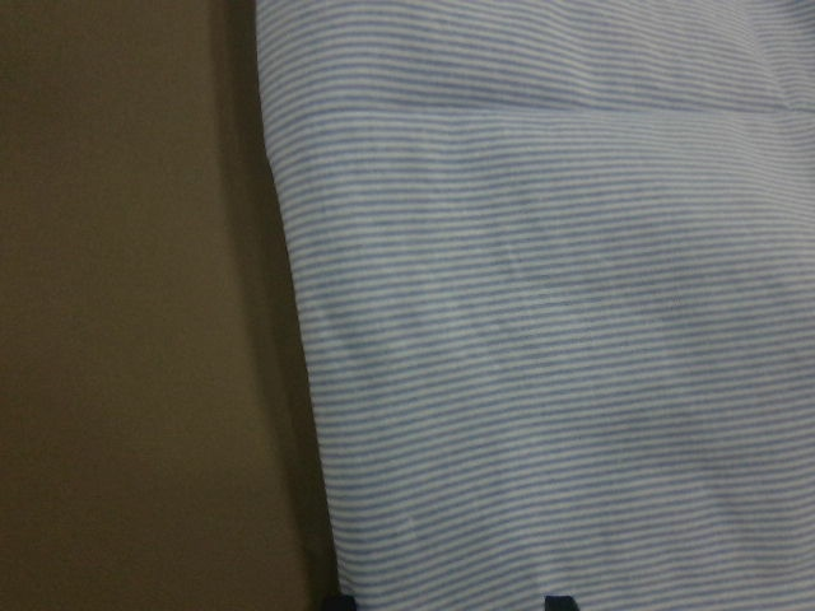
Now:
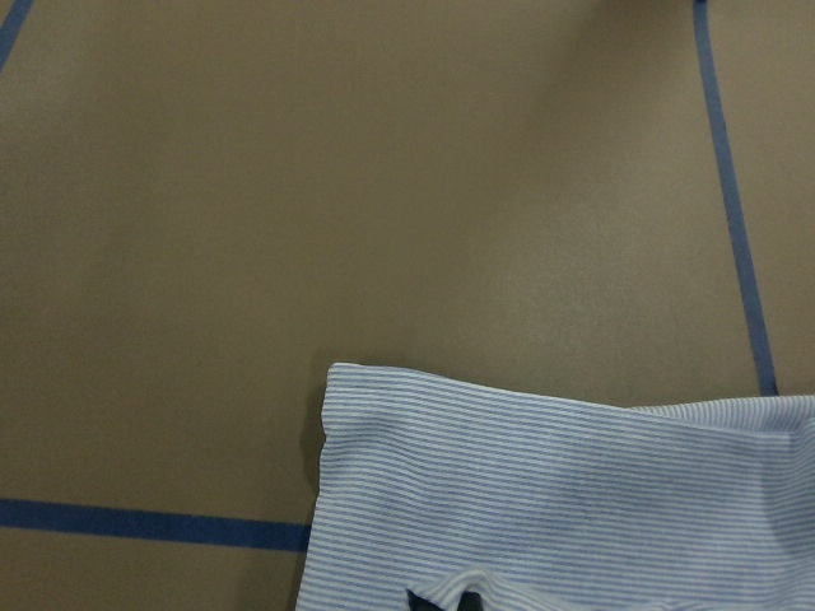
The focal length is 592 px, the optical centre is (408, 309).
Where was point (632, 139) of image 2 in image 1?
out of view
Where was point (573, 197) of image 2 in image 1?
out of view
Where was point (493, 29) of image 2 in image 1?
out of view
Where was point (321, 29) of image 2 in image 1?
out of view
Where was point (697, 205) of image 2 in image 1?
out of view
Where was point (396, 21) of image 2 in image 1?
out of view
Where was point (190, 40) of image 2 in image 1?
out of view
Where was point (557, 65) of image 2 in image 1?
out of view
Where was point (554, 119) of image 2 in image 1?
out of view
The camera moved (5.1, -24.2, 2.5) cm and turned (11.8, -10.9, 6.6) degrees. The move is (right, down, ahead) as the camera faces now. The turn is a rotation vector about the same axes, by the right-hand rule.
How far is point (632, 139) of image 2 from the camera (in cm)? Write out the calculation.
Same point in image 1: out of view, so can't triangulate
Depth ≈ 31.4 cm
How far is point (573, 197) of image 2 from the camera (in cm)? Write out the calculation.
Same point in image 1: out of view, so can't triangulate
Depth ≈ 29.4 cm
